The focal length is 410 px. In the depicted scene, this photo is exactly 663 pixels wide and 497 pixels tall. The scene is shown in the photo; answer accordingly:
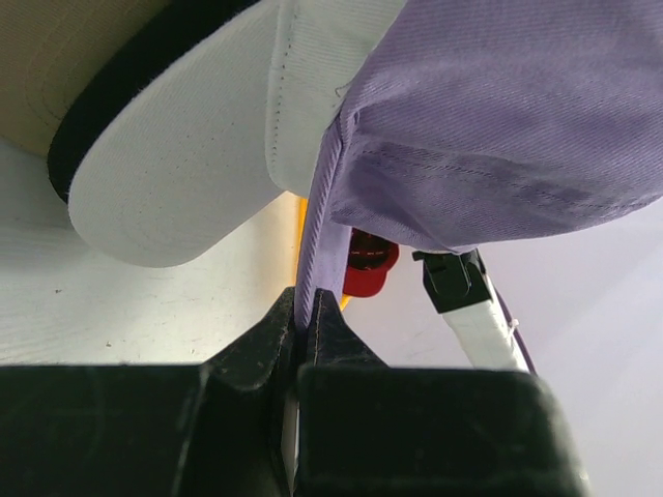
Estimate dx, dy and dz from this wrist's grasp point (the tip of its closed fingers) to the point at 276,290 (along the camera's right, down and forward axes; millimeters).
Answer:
(-52, 29, 342)

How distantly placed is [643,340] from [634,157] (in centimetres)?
100.5

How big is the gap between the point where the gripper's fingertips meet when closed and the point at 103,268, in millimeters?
124

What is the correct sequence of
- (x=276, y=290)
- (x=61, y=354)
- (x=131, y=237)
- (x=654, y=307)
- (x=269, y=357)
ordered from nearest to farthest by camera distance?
(x=269, y=357)
(x=131, y=237)
(x=61, y=354)
(x=276, y=290)
(x=654, y=307)

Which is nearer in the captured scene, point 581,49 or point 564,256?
point 581,49

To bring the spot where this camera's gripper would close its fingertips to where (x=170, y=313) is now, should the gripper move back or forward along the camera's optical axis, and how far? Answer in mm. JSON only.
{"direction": "forward", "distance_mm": 123}

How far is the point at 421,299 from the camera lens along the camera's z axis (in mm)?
972

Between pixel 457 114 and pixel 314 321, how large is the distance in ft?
0.218

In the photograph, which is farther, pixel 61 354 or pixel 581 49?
pixel 61 354

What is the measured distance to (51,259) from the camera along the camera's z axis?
0.582ft

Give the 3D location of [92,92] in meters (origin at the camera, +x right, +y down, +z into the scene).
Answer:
(-0.072, -0.050, 0.125)

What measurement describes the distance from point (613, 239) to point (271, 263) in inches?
32.79

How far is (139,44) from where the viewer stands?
112mm

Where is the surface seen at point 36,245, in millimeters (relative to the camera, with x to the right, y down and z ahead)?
(-121, -3, 169)

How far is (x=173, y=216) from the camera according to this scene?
160mm

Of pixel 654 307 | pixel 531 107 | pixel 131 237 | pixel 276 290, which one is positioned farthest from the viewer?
pixel 654 307

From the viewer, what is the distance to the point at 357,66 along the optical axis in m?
0.101

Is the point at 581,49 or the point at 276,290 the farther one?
the point at 276,290

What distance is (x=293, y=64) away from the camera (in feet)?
0.345

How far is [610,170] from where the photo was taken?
0.118 meters

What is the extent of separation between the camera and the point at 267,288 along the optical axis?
0.461 m

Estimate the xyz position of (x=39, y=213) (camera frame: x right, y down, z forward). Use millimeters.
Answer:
(-120, -16, 170)

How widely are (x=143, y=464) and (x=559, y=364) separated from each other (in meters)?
1.064

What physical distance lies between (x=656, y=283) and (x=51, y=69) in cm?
111.8

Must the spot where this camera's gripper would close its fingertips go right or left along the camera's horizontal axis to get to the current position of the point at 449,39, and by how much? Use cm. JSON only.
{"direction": "right", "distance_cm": 3.4}

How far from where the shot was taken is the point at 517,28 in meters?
0.089

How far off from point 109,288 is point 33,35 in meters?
0.134
